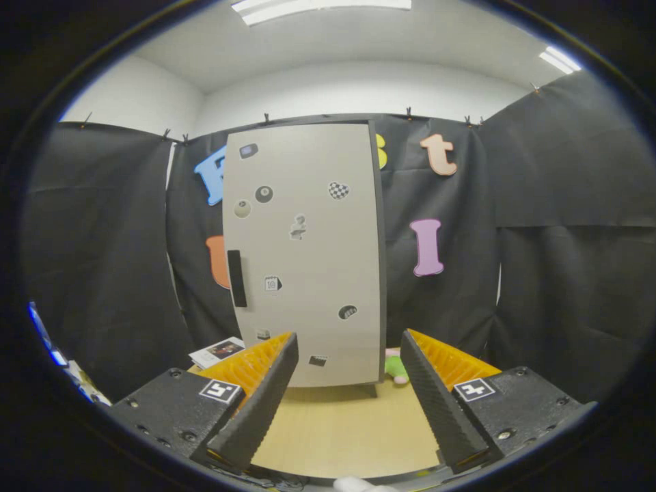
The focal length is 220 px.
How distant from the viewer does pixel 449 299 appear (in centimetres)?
92.5

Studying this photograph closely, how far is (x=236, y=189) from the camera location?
450 millimetres

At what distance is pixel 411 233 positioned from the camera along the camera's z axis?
3.101ft

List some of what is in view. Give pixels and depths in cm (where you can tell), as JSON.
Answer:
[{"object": "dark vertical handle", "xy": [235, 278], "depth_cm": 45.1}, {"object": "shoe cabinet", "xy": [307, 253], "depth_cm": 45.2}, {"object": "wooden table", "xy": [345, 430]}]

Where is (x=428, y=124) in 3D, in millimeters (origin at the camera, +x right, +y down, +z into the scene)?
(511, -736, 892)

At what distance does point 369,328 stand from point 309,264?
0.703 ft

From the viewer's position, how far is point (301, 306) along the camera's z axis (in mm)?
456

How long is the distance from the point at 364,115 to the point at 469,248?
3.050 ft

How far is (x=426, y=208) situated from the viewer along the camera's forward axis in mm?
932

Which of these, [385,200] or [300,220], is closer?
[300,220]

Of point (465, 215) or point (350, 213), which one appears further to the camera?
point (465, 215)

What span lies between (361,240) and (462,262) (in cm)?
73.8

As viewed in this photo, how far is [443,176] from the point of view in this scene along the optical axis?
0.905 meters

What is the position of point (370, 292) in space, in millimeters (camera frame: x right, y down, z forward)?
(89, 115, 457)

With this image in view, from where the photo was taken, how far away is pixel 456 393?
6.1 cm

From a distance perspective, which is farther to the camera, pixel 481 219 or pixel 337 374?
pixel 481 219

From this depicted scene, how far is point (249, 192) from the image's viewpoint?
0.449m

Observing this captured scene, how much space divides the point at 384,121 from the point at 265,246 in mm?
961
